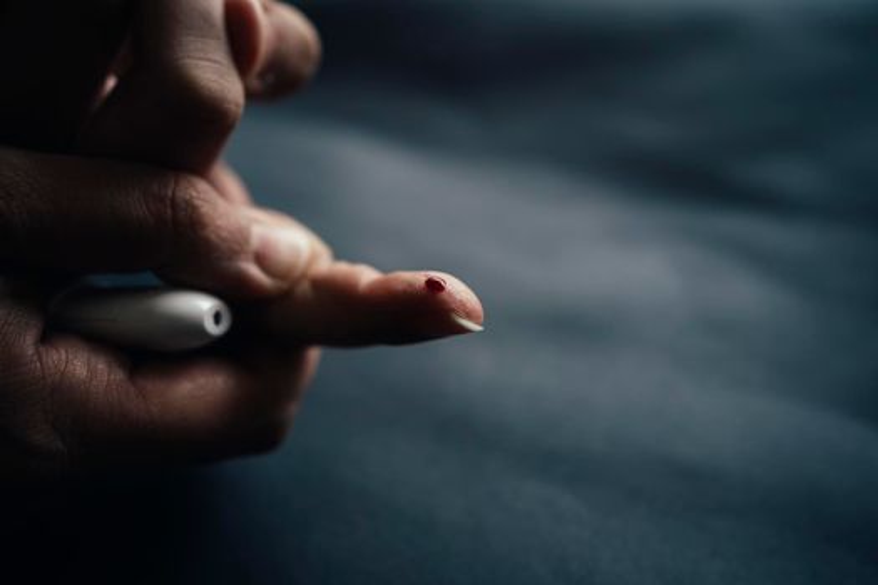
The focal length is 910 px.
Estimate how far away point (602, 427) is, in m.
0.240
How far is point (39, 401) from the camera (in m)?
0.188
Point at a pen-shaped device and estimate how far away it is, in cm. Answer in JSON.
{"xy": [142, 316], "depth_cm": 20.1}
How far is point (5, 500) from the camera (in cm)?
19.3
